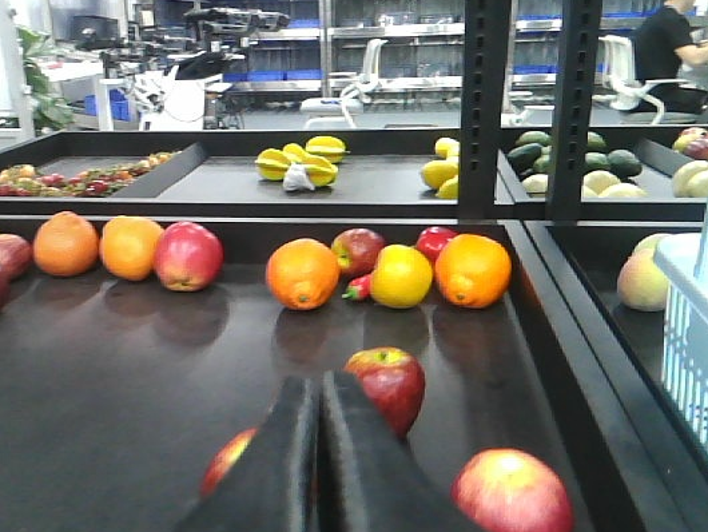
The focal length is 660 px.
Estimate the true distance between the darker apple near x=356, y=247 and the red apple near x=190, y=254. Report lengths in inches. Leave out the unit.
8.9
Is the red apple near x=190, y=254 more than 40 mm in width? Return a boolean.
true
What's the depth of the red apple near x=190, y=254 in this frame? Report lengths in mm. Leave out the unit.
887
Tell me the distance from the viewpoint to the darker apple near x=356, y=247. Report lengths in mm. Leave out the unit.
905
